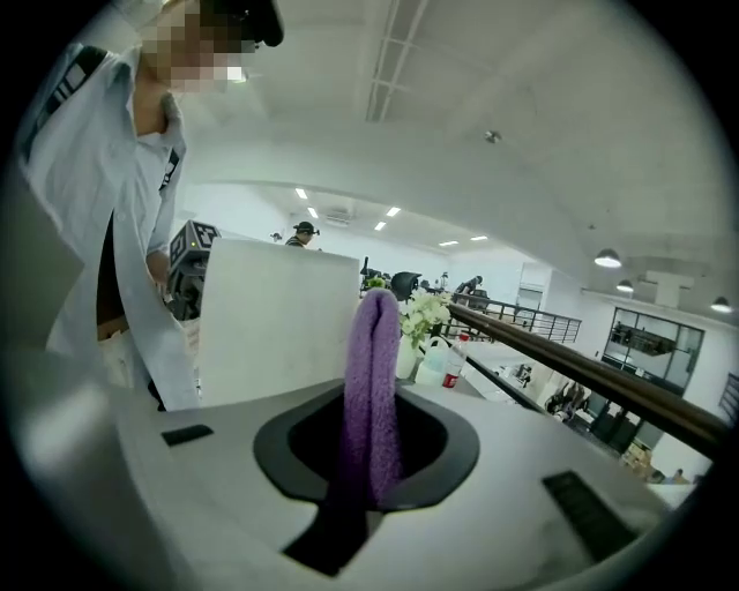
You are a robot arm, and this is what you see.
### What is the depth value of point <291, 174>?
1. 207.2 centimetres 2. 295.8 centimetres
1

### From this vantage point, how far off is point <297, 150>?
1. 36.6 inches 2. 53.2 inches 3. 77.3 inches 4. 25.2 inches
3

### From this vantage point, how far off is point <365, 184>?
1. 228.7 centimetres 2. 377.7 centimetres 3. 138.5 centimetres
1

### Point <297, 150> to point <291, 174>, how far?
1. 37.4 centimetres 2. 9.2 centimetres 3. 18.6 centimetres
1

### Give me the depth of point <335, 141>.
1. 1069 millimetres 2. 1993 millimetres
2

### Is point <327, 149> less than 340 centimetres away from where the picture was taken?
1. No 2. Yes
2

